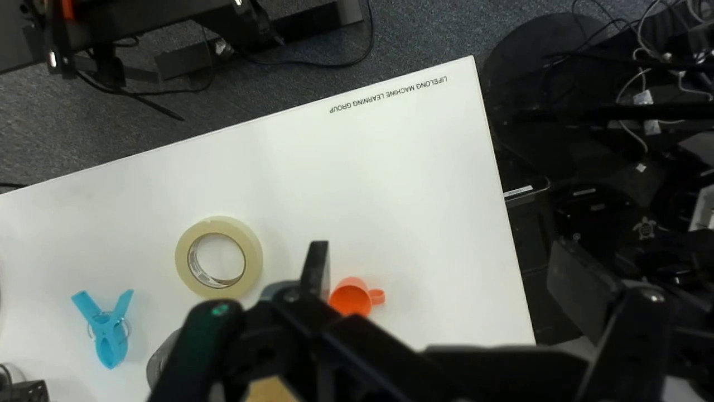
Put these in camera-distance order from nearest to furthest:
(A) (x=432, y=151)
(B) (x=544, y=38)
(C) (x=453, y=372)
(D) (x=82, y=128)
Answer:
(C) (x=453, y=372)
(A) (x=432, y=151)
(B) (x=544, y=38)
(D) (x=82, y=128)

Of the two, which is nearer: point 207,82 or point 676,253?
point 676,253

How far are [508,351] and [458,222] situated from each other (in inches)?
19.48

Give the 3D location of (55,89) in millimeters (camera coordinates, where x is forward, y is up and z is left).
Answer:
(1317, 361, 973)

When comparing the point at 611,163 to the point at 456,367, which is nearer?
the point at 456,367

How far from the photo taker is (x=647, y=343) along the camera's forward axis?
0.290 feet

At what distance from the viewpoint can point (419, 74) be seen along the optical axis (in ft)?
1.740

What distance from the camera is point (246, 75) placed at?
1291 millimetres

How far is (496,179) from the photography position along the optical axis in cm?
56.6

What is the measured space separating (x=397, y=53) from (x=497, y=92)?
0.332 metres

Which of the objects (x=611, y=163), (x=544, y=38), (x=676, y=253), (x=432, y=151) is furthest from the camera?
(x=544, y=38)

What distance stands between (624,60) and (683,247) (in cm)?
44.0

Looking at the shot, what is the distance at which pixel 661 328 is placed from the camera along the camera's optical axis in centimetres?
9.4

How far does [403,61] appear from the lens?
1.271 m

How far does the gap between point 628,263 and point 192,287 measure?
3.240 feet

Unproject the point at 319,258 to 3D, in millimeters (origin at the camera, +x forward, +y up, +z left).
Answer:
(141, -19, 13)

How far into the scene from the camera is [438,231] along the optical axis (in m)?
0.583

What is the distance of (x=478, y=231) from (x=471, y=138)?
0.439ft

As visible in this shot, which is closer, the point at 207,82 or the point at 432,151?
the point at 432,151

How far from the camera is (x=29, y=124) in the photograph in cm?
134.7

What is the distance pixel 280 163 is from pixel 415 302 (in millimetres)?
282

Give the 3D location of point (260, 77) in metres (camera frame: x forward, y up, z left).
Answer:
(1.292, 0.391, 0.309)

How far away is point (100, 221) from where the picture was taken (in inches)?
22.92
